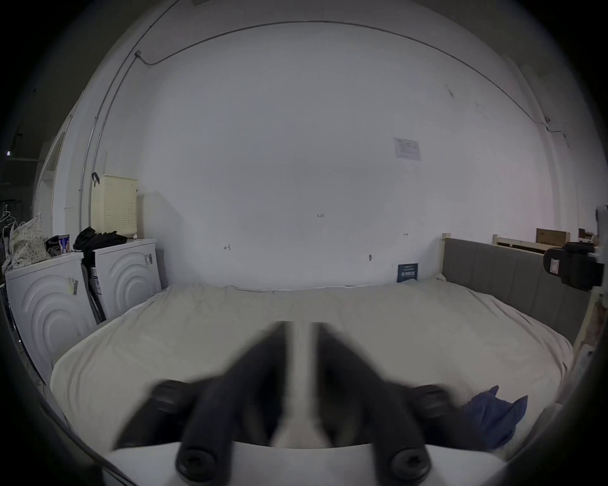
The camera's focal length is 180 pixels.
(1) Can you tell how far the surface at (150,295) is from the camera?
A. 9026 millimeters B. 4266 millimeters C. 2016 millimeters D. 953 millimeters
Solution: D.
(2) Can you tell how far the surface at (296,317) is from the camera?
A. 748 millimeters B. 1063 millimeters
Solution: A.
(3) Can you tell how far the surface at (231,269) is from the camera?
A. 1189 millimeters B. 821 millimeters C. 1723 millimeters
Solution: A.
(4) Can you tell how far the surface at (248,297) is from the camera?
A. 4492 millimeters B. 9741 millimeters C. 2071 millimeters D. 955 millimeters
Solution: D.
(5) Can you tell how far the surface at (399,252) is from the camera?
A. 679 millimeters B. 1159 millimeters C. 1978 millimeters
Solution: B.
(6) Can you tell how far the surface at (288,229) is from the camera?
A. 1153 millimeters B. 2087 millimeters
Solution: A.
